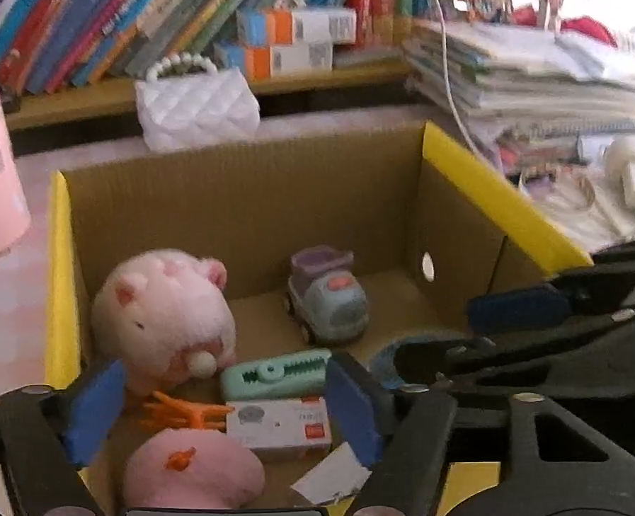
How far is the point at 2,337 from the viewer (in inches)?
12.40

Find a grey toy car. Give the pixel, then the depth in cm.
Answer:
[328,298], 31.9 cm

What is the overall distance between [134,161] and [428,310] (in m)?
0.224

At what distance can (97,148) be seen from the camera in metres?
0.543

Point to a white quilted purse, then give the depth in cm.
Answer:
(197, 107), 52.4 cm

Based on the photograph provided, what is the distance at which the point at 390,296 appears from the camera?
1.246ft

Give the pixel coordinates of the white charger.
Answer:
(331,475)

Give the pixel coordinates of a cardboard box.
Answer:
(246, 202)

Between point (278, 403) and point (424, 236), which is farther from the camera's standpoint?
point (424, 236)

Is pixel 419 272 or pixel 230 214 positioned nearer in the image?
pixel 230 214

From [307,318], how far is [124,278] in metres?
0.132

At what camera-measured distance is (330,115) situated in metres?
0.646

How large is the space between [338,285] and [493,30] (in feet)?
1.519

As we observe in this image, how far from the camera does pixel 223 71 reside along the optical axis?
60.9cm

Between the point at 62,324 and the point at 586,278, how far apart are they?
0.668 feet

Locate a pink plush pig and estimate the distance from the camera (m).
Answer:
[165,312], 0.228 m

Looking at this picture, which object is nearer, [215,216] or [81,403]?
[81,403]

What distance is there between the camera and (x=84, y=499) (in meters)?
0.062

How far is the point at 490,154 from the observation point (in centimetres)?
57.6

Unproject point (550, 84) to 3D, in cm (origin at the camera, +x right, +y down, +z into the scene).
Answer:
(26.2, -18.3, 52.0)

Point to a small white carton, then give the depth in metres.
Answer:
(278, 425), 0.268 metres

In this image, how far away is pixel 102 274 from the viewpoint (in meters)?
0.308

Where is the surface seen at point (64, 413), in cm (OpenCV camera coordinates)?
(-4.8, 3.1, 9.1)
